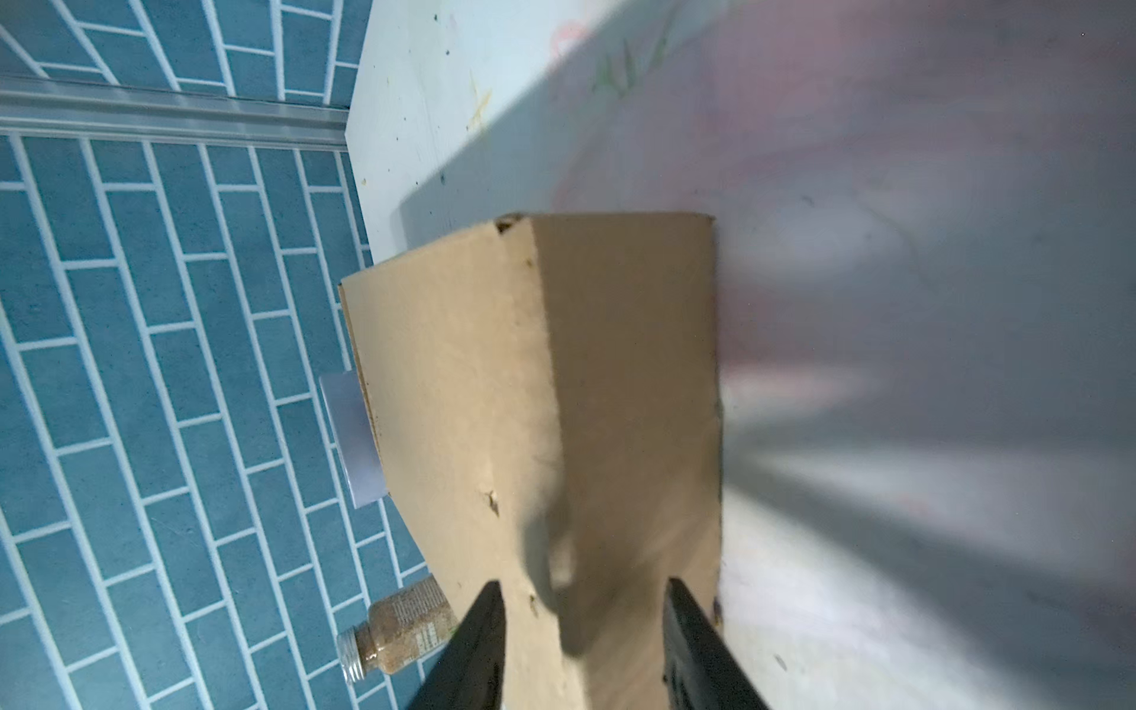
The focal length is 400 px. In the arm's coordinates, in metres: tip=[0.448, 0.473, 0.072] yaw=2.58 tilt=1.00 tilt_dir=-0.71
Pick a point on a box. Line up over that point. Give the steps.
Box: at (534, 331)
Where the gripper would land: (573, 600)
Gap right in the image ≈ -0.002 m
Gap up in the image ≈ 0.061 m
Image right, in the arm's axes = (cos(yaw), sin(yaw)) = (cos(2.58), sin(2.58)) = (-0.846, 0.533)
Image up, in the arm's axes = (-sin(yaw), cos(yaw)) = (-0.533, -0.846)
Move = gap right × image right + gap up × image up = -0.002 × (-0.846, 0.533) + 0.061 × (-0.533, -0.846) = (-0.031, -0.053) m
New position = tip + move = (0.448, 0.473) + (-0.031, -0.053) = (0.417, 0.420) m
Distance to move = √((-0.031)² + (-0.053)²) = 0.061 m
Lined up to begin with (within 0.02 m)? 0.061 ≥ 0.02, so no
